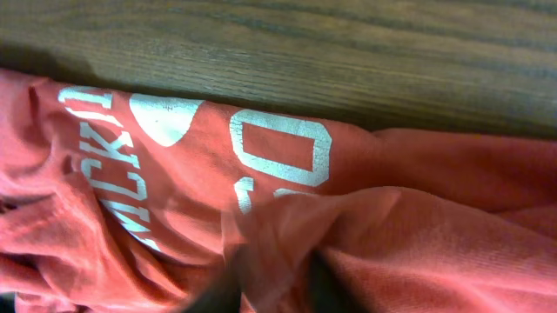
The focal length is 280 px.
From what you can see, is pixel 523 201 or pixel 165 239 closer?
pixel 523 201

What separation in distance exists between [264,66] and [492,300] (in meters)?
0.14

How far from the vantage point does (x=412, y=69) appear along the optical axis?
115 mm

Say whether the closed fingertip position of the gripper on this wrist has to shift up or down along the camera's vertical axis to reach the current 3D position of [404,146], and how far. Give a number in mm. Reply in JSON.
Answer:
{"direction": "up", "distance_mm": 38}

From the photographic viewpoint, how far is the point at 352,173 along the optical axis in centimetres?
11.8

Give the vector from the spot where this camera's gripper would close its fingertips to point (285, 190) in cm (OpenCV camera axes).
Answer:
(0.5, -1.8, 4.3)

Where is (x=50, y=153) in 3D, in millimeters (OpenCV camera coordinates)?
(-143, -1, 177)

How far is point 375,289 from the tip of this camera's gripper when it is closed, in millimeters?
41

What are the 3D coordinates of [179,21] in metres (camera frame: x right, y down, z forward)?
(-0.051, -0.071, 0.148)

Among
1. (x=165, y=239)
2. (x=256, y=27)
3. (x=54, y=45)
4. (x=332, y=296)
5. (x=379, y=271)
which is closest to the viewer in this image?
(x=332, y=296)

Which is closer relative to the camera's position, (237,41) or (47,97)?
(237,41)

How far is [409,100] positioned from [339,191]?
1.90 inches

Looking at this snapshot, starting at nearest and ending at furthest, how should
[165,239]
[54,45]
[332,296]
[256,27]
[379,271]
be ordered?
1. [332,296]
2. [379,271]
3. [256,27]
4. [165,239]
5. [54,45]

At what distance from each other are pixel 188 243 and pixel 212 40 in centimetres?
11.5

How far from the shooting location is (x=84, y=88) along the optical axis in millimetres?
175

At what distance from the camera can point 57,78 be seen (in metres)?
0.20

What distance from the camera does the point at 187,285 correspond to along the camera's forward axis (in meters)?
0.16

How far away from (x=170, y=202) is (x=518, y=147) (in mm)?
169

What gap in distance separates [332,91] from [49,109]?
0.582 feet

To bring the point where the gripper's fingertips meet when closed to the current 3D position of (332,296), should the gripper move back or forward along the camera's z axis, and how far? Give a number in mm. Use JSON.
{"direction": "back", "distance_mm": 32}

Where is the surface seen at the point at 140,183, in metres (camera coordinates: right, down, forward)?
(-0.085, 0.018, 0.177)

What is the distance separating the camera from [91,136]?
0.595 feet

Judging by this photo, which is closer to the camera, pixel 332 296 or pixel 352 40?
pixel 332 296

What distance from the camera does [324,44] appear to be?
0.12 m

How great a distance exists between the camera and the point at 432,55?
0.11 meters

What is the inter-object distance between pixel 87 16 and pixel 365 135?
0.589ft

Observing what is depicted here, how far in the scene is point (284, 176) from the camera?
5.30 inches
